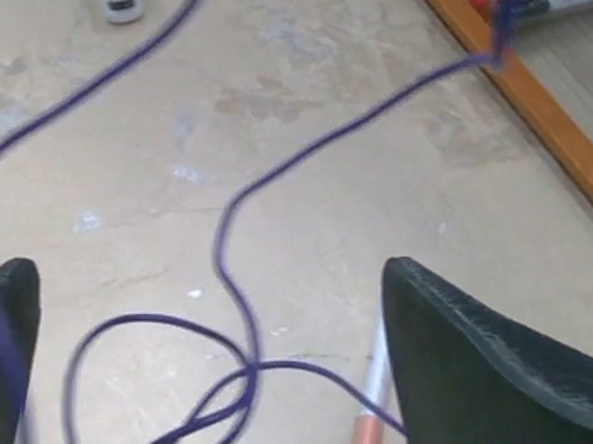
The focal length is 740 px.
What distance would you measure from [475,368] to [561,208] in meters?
0.387

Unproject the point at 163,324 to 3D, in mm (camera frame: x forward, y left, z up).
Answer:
(406, 75, -57)

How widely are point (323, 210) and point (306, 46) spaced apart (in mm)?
147

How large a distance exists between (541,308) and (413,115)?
153 mm

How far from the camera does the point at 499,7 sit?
0.513 meters

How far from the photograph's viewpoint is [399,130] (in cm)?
49.2

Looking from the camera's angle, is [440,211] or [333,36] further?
[333,36]

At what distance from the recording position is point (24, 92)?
1.648 feet

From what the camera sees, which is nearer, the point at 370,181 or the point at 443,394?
the point at 443,394

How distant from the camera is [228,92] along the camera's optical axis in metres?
0.508

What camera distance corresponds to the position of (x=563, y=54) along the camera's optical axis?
1.744 ft

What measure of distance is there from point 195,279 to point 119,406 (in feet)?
0.276

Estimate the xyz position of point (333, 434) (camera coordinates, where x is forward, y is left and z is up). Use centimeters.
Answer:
(37.6, -1.7, -10.6)

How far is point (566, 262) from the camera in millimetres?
440

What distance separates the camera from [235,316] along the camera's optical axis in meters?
0.411

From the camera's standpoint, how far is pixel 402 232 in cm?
44.7

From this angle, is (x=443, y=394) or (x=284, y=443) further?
(x=284, y=443)
